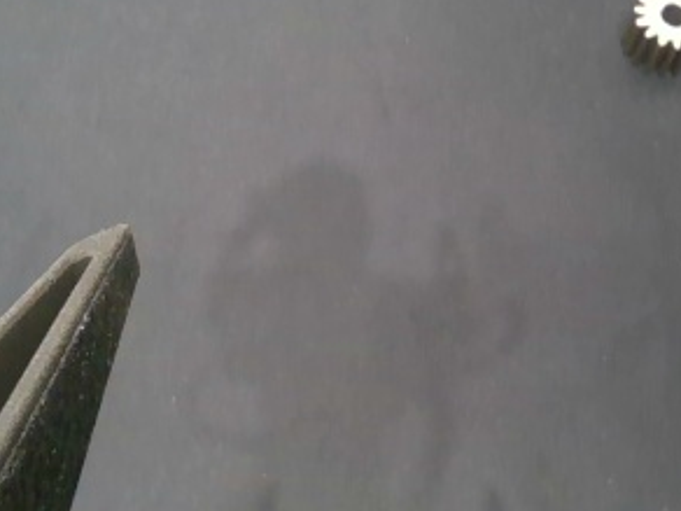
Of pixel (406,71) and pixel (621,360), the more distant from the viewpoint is pixel (406,71).
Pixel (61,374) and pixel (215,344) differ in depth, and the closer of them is pixel (61,374).
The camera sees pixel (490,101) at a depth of 42.4 cm.
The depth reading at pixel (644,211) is 39.9 cm.
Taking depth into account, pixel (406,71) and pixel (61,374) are 36.5 cm apart.
